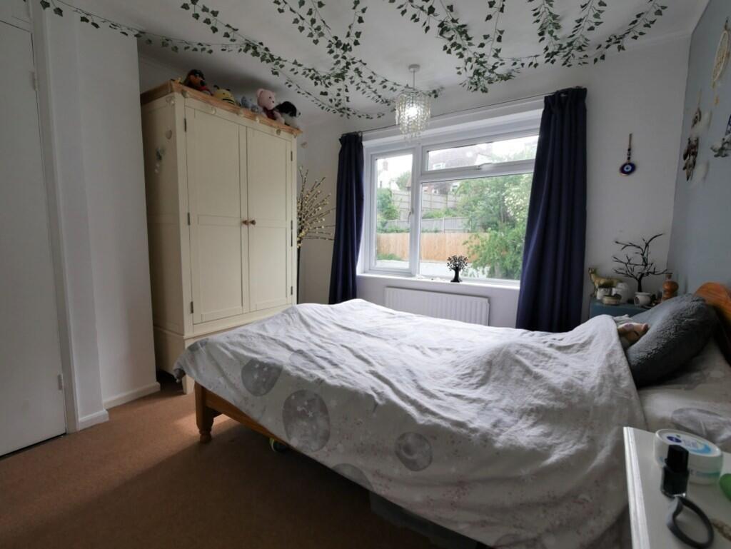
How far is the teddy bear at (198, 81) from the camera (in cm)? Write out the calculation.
Endpoints: (182, 82), (211, 93)
Actual size ≈ 20.4 cm
Size in the image = √((211 − 182)² + (93 − 82)²) = 31 px
Focal length ≈ 300 px
Depth = focal length × actual size ÷ size in the image = 300 × 20.4 ÷ 31 = 197.4 cm
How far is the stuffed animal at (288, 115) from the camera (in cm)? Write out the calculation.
Endpoints: (281, 102), (298, 129)
Actual size ≈ 28.2 cm
Size in the image = √((298 − 281)² + (129 − 102)²) = 32 px
Depth = focal length × actual size ÷ size in the image = 300 × 28.2 ÷ 32 = 264.4 cm
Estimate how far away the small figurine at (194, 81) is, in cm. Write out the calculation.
Endpoints: (182, 82), (210, 92)
Actual size ≈ 20.1 cm
Size in the image = √((210 − 182)² + (92 − 82)²) = 30 px
Depth = focal length × actual size ÷ size in the image = 300 × 20.1 ÷ 30 = 201.0 cm
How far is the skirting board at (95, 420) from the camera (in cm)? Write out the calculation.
Endpoints: (78, 425), (108, 414)
Actual size ≈ 17.9 cm
Size in the image = √((108 − 78)² + (425 − 414)²) = 32 px
Depth = focal length × actual size ÷ size in the image = 300 × 17.9 ÷ 32 = 167.8 cm
